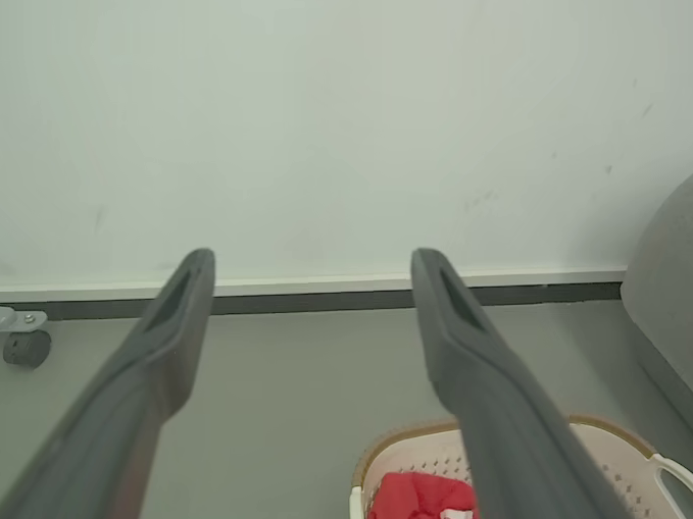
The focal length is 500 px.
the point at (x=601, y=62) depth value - 66.4 centimeters
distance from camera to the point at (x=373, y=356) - 76.4 centimeters
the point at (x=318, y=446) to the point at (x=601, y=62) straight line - 62.6 centimeters
